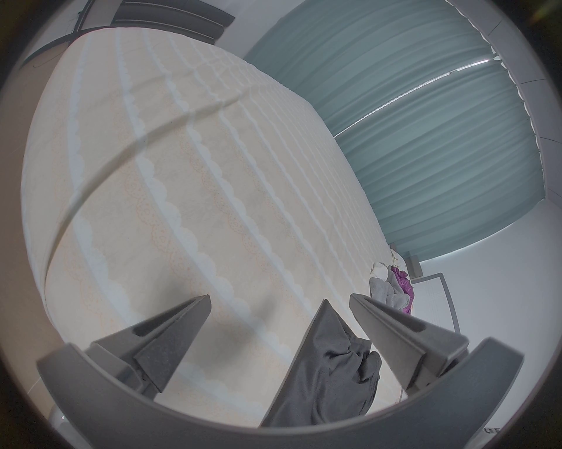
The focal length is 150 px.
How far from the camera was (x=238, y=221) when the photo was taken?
179 millimetres

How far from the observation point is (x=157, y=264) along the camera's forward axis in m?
0.102

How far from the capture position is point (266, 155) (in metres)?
0.269

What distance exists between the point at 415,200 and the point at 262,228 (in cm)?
168.4

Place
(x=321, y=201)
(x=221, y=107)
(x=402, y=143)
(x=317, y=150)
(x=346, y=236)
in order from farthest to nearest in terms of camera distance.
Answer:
(x=402, y=143)
(x=317, y=150)
(x=346, y=236)
(x=321, y=201)
(x=221, y=107)

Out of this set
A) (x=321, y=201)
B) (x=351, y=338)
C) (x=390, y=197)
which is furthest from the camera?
(x=390, y=197)

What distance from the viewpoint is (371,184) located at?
134.4cm

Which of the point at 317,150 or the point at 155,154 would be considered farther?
the point at 317,150

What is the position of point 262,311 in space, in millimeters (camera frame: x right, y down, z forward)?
(-20, 98, 157)

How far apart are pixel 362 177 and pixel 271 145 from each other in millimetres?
1382

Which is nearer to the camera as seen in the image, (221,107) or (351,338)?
(221,107)

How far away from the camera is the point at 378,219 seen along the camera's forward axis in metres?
1.454

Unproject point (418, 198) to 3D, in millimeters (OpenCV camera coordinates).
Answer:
(1350, -255, 1154)

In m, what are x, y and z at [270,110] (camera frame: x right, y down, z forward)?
(-0.027, -0.324, 0.368)

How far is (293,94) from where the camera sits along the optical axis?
77.5cm

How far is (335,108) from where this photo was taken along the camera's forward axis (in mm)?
1185

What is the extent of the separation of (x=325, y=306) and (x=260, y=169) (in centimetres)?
25.4

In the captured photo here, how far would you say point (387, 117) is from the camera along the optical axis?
1.004 m

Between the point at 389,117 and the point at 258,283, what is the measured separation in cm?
165.2

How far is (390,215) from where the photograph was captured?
4.500 feet

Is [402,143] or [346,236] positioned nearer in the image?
[346,236]

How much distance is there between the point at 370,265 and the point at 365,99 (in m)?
1.453

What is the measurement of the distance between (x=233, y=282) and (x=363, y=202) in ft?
3.075
